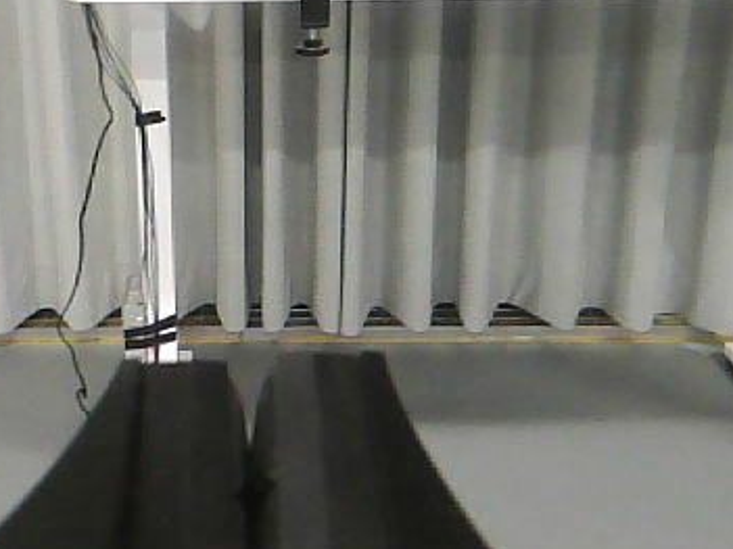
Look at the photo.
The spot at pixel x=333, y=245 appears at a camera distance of 1.94 m.
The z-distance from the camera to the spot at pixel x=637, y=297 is 2.07 m.
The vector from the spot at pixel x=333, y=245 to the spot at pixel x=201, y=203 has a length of 0.26 m.
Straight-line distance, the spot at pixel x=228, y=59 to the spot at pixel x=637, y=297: 0.91 m.
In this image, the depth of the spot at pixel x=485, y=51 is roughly 1.80 m.
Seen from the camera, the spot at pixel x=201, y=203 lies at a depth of 1.92 m.
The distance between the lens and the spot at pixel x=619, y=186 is 2.00 m.
